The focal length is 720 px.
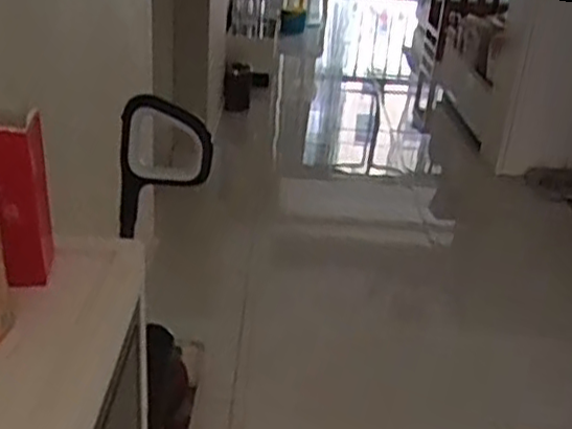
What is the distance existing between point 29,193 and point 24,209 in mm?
18

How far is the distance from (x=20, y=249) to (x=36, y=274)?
30mm

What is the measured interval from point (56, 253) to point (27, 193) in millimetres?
108

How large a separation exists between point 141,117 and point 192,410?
1316mm

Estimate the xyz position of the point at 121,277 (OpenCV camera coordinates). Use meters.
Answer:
(-0.166, 0.064, 0.724)

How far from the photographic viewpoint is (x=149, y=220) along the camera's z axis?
2773mm

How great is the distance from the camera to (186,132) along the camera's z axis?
1.22 meters

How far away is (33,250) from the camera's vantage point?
0.69 meters

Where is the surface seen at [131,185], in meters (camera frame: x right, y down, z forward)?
(-0.269, -0.050, 1.248)

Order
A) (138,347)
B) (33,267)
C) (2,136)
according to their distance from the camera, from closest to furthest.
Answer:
1. (2,136)
2. (33,267)
3. (138,347)

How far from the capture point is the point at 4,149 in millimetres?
633

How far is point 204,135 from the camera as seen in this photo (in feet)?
4.00

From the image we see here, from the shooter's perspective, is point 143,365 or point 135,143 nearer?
point 143,365

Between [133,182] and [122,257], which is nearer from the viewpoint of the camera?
[122,257]

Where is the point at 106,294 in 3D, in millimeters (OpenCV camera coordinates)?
(-173, 77, 691)

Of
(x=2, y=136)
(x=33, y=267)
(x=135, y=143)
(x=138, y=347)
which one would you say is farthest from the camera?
(x=135, y=143)

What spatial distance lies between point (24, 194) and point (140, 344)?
0.745 feet

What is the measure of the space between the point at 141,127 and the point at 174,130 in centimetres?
5.5

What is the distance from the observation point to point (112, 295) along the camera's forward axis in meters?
0.70

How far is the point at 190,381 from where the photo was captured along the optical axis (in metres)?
2.43

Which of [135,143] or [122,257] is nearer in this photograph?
[122,257]

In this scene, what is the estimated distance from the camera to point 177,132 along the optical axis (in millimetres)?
1222

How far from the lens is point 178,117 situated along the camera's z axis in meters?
1.24
